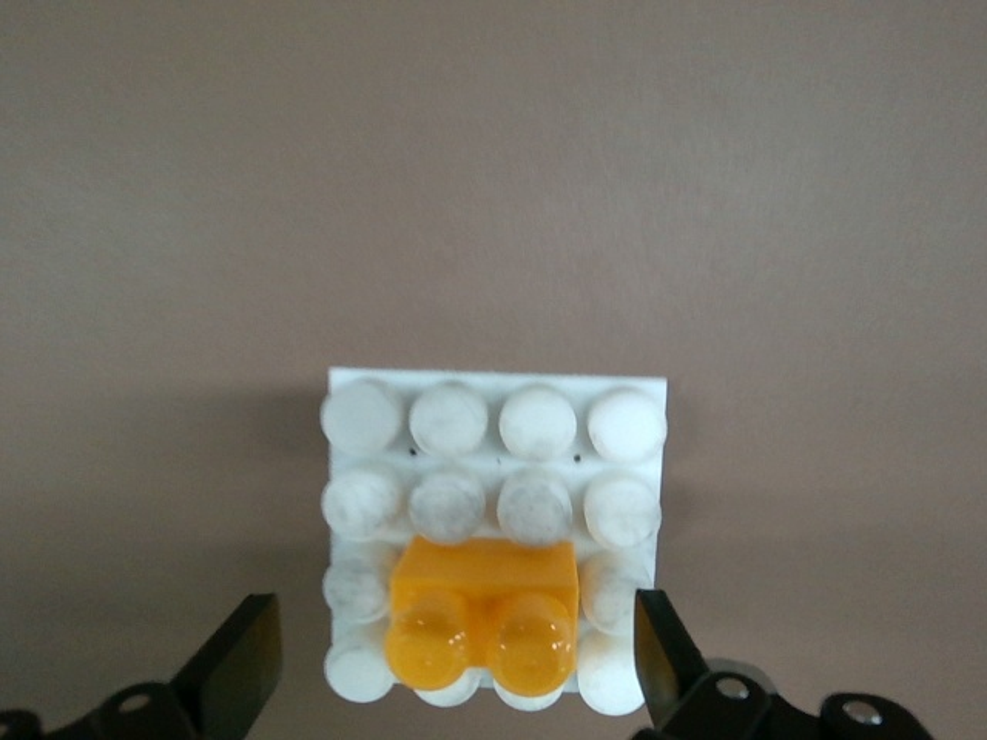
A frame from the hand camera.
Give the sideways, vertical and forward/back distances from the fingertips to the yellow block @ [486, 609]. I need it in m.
Right: 0.007 meters, down: 0.011 meters, forward: 0.018 meters

